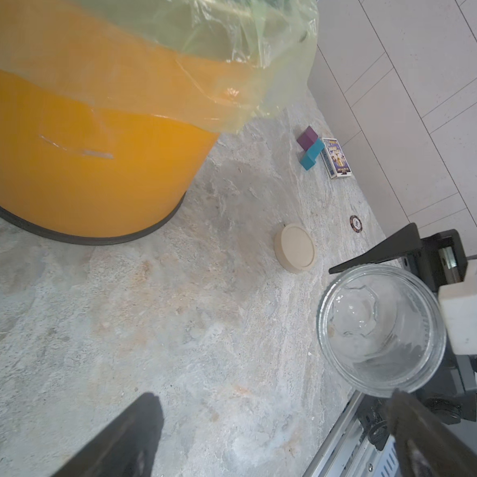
Which direction, right or left from the camera's perspective, does the yellowish liner travel if someone pushes it directly toward the cream lid?
Answer:
Right.
A person stands opposite the camera, facing it. Is 'reach left from the cream lid' the right advice for getting the yellowish liner?
Answer:
No.
A robot reported the yellowish liner as the less distant object compared with the cream lid. Was that report accurate?
Answer:
Yes.
